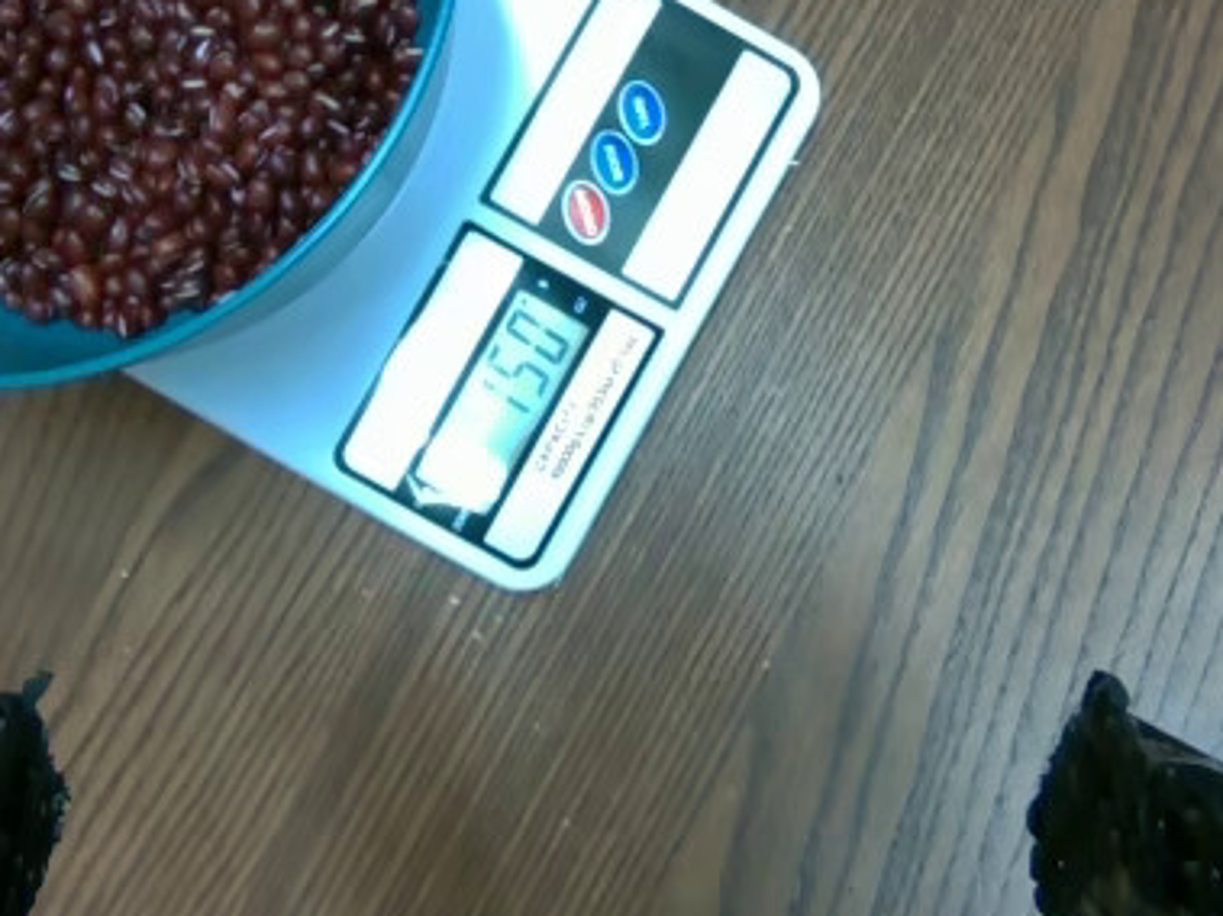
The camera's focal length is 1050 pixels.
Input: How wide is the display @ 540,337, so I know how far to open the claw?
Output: 0.019 m
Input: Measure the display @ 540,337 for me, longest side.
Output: 0.054 m
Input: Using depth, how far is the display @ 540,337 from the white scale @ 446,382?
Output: 0.025 m
